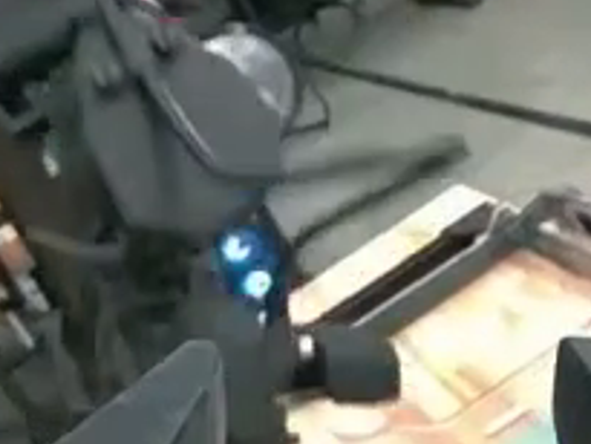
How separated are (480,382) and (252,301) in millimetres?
447

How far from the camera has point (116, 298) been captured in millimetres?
349

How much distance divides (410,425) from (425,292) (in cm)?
15.5

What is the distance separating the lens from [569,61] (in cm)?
350.0

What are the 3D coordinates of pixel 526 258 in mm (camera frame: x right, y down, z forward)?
(214, 33, 863)

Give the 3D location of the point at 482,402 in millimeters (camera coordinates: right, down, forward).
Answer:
(145, 139, 717)

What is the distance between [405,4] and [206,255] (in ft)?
16.676

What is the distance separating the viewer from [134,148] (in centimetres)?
31.1

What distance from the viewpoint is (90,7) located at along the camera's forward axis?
0.378 meters

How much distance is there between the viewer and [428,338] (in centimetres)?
82.6

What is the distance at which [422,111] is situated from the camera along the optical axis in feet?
12.272

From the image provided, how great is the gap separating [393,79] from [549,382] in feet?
12.061

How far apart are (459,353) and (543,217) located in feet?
0.532

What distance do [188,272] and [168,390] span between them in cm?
24.2

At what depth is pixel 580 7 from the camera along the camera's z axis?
3953mm

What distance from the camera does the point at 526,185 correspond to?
2.838 metres

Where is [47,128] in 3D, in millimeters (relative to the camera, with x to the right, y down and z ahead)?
(-92, -35, 354)

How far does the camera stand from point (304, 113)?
14.587 feet
